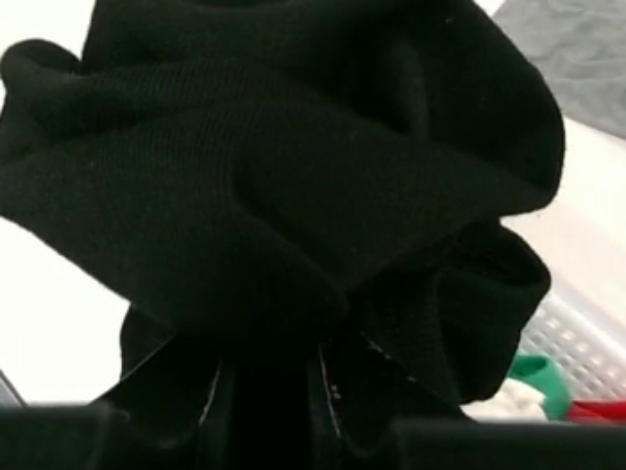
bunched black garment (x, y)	(270, 156)
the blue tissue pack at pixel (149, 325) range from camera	not in frame
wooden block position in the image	wooden block not visible
